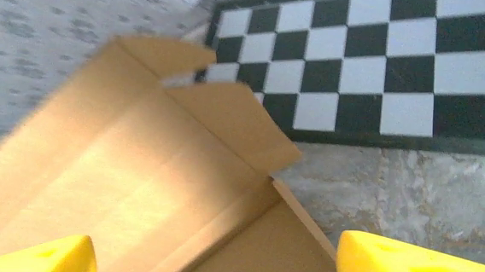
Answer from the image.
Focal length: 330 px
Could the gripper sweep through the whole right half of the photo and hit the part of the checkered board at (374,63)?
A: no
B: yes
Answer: B
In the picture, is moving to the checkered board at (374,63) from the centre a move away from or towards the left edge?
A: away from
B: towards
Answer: A
